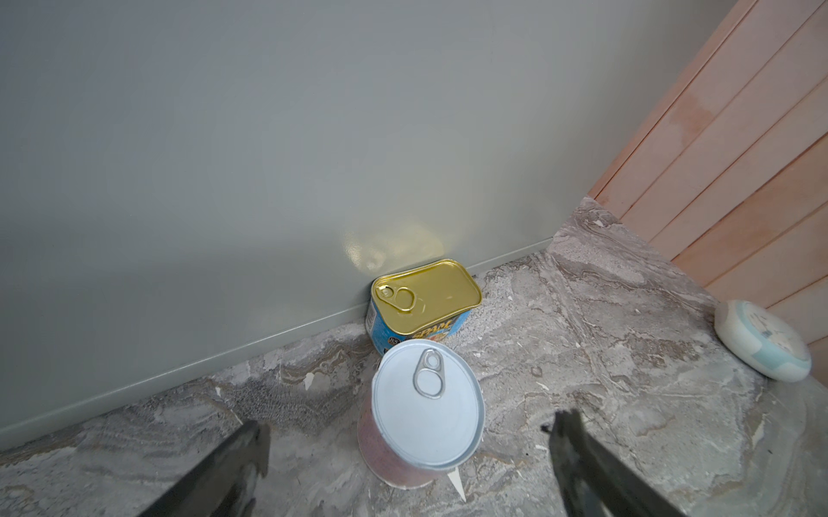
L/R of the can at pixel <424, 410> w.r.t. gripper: Right
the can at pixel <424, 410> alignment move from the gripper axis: 13 mm right and 68 mm down
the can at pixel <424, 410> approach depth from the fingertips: 62 mm
